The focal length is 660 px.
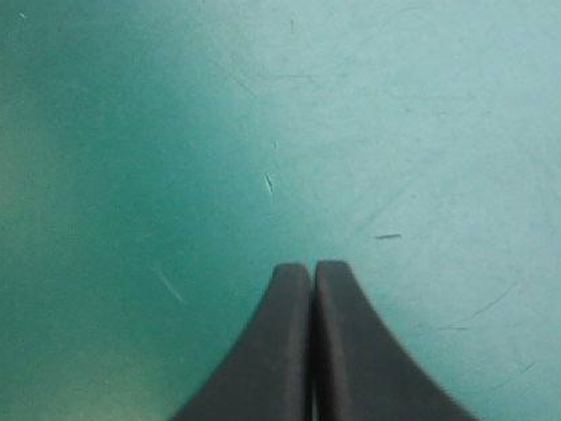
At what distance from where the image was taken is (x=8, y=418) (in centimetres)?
25.6

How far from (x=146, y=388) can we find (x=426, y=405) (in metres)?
0.192

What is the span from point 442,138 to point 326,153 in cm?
4.6

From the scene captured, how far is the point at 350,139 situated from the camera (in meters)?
0.259

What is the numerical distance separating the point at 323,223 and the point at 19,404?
129mm

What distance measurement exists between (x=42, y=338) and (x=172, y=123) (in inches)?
3.74

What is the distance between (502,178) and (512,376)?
70mm

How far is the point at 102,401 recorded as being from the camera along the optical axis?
0.252m

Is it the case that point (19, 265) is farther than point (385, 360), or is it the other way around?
point (19, 265)

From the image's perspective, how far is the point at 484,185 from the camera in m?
0.248

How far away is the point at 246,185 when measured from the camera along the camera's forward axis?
0.261m

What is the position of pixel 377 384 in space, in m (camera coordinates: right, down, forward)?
(0.011, 0.020, 0.080)

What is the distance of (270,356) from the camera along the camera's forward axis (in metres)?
0.087

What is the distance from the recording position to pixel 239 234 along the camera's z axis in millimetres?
257

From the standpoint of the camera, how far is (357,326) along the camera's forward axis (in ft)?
0.307

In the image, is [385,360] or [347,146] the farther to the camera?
[347,146]

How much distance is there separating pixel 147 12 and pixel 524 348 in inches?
7.94

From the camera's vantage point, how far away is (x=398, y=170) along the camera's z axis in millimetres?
253

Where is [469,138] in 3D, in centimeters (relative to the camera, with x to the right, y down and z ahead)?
(7.3, -2.8, 25.2)

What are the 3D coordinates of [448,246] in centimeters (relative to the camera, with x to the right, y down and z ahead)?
(6.2, 1.3, 24.5)
